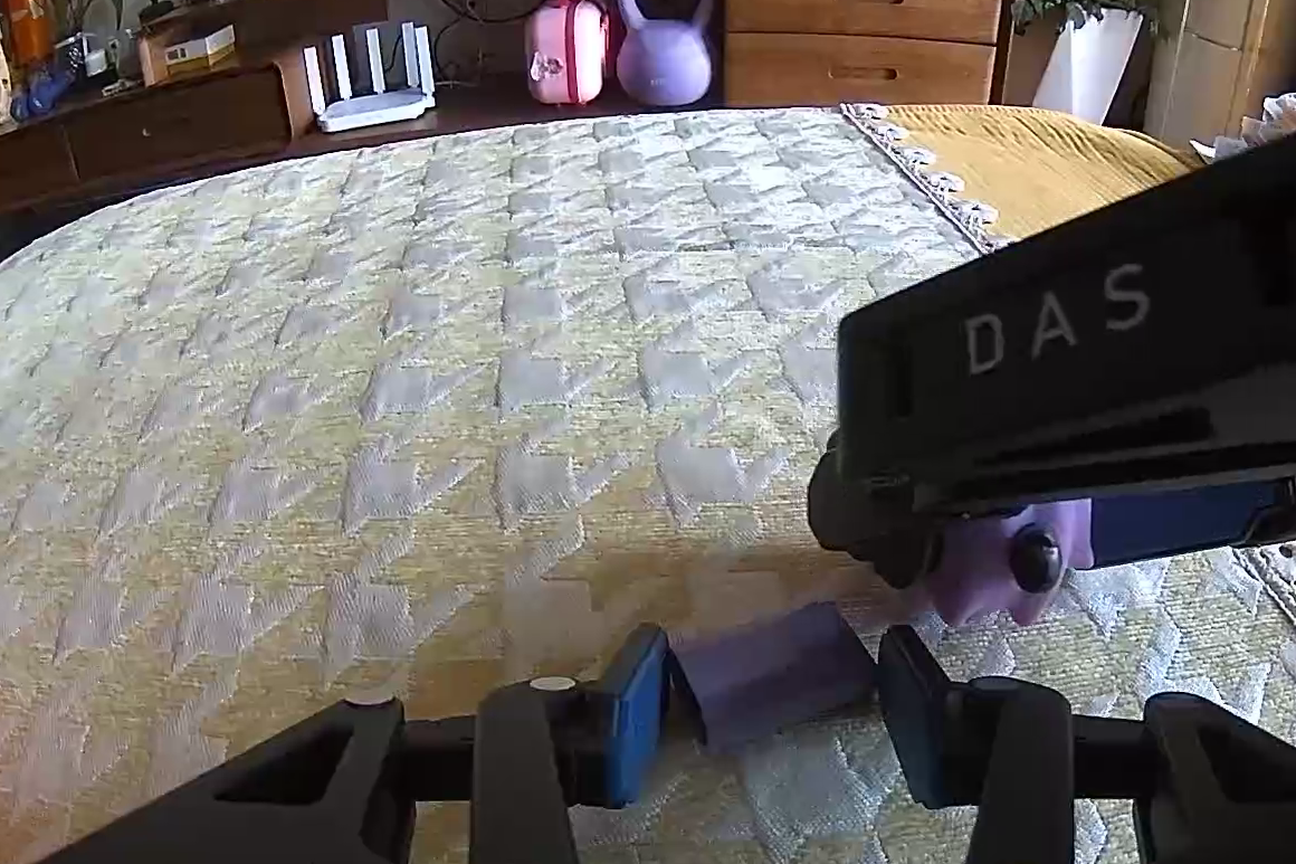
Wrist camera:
The small purple block at pixel <760, 680> has a width of 2.0 centimetres.
Straight-line distance, the blue-purple knobbly toy at pixel <996, 565> to the small purple block at pixel <760, 680>: 4.6 centimetres.
